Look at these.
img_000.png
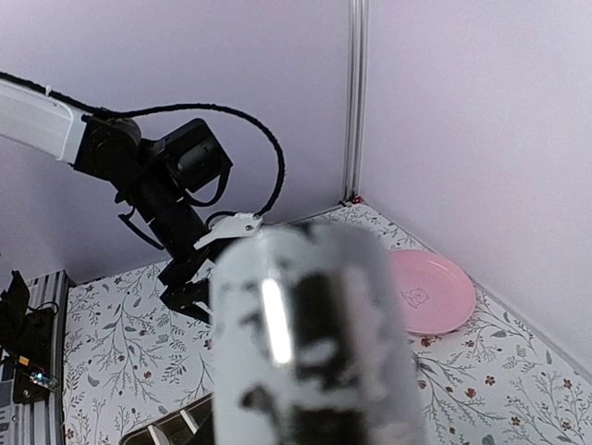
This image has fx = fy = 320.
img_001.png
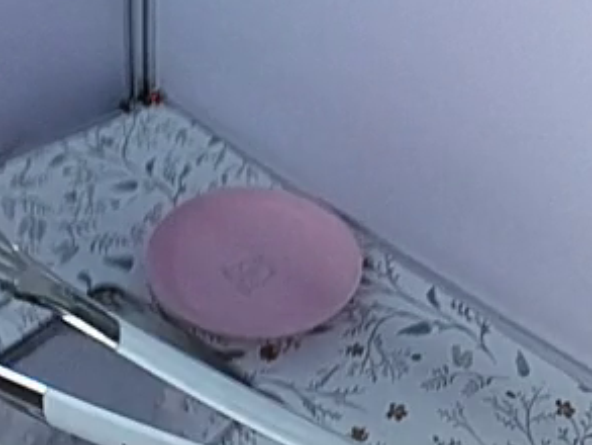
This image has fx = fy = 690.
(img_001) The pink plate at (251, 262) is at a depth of 26 inches.
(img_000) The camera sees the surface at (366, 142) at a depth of 29 inches.
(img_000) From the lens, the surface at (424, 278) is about 21 inches away.
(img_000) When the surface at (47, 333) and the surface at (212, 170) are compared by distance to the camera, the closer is the surface at (212, 170).
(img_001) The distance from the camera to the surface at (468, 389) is 22 inches.
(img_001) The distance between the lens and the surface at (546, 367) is 23 inches.
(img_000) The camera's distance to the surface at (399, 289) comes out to 20 inches.
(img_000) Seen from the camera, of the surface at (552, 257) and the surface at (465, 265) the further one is the surface at (465, 265).
